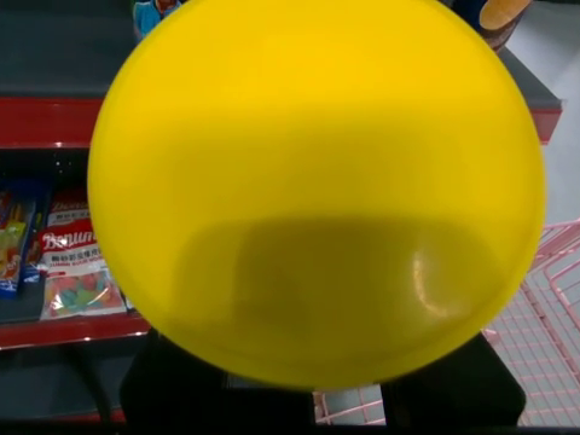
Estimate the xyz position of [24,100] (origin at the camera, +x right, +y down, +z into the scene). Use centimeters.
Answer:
(-20.7, -9.1, 29.7)

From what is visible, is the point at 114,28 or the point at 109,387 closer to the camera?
the point at 114,28

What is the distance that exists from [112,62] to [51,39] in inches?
2.77

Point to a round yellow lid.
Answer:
[317, 181]

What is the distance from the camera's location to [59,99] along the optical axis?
304mm

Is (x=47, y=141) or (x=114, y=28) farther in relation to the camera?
(x=114, y=28)

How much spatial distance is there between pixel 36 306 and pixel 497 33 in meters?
0.721

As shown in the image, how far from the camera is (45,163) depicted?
73.3 cm

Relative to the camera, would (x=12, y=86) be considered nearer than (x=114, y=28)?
Yes

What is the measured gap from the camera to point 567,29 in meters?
2.618

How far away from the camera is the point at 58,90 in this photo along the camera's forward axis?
0.310 metres

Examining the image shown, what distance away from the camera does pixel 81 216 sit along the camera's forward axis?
69.2cm

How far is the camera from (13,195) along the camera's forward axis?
0.695 metres

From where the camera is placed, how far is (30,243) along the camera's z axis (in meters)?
0.661

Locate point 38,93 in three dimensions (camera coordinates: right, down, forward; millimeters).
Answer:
(-201, -99, 304)

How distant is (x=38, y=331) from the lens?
604 mm

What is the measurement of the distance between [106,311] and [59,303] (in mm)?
75

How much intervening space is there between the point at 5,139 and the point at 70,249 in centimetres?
39.7
